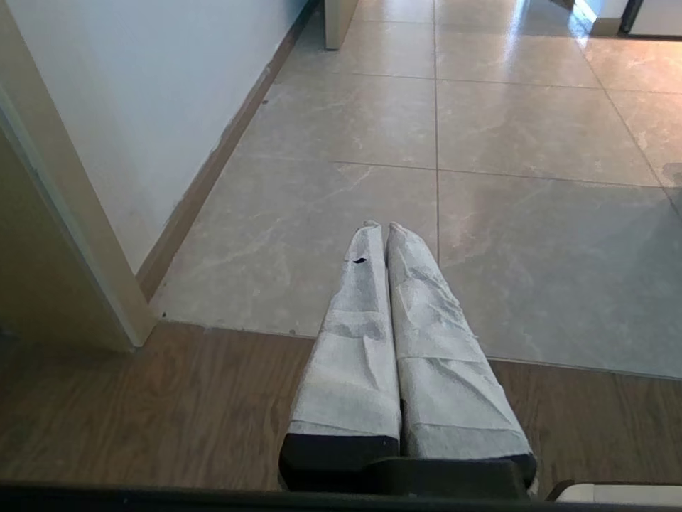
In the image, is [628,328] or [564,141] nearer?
[628,328]

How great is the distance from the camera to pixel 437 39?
203.5 cm

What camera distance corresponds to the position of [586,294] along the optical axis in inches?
38.40

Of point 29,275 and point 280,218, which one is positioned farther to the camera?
point 280,218

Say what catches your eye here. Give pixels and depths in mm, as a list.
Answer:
- wood floor (97,413): 778 mm

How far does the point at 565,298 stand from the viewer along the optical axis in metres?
0.968

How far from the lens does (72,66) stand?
0.695 metres

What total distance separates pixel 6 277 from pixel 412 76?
1.482 meters

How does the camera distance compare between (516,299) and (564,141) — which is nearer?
(516,299)

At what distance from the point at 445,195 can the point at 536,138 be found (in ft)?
1.445

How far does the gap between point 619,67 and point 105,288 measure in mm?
1994

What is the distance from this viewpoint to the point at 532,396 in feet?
2.643

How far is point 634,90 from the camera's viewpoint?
1.679m

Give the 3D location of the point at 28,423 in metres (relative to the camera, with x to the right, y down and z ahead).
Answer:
(-0.521, 0.279, 0.762)

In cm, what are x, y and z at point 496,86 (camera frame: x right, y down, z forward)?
(56.7, -61.9, 170.2)

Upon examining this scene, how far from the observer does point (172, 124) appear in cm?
101.8

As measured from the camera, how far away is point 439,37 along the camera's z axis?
6.770 ft

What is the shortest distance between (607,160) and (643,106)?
0.426 metres
